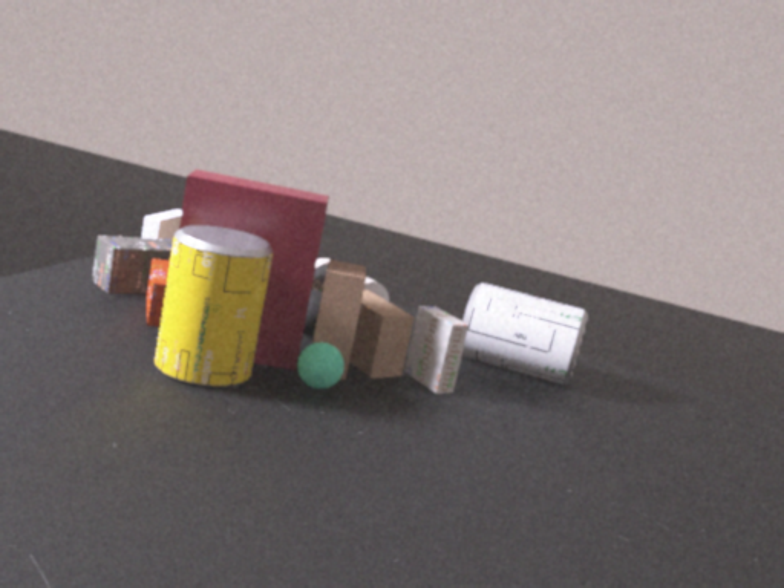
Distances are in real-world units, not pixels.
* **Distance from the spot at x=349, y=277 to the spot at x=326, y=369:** 79 mm
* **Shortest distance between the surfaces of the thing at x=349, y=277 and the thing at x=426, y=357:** 53 mm
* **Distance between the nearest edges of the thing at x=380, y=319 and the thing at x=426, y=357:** 10 mm
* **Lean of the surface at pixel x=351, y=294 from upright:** 0 degrees
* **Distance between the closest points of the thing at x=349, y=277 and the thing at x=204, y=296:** 54 mm
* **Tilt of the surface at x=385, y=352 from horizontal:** 90 degrees
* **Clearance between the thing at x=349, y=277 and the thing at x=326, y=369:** 9 mm
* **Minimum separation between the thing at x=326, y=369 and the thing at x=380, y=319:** 45 mm
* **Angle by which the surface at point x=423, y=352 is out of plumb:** 0 degrees
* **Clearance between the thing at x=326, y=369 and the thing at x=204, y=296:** 36 mm
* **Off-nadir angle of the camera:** 76 degrees
